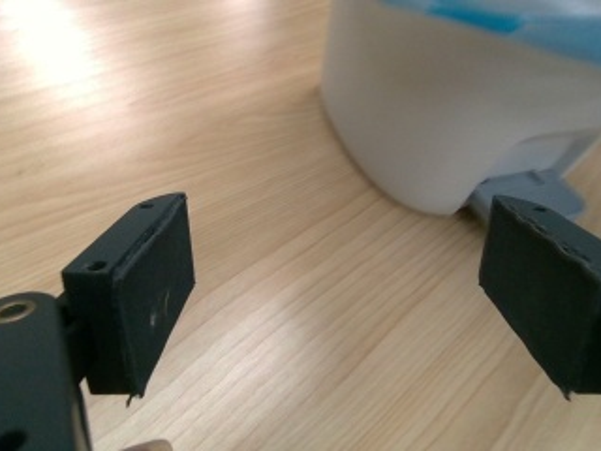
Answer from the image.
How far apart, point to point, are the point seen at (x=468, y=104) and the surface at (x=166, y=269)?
16.7 cm.

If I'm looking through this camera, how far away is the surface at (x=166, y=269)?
9.1 cm.

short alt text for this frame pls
Open black gripper near rounded white object

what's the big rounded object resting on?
a light wood-grain surface

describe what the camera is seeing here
Two black gripper jaws are open over a light wood-grain surface, with a blurry rounded white object with blue on top at the upper right and a grey piece by its base.

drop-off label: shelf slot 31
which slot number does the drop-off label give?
The label gives shelf slot 31.

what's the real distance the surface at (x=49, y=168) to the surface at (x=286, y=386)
18.7 cm.

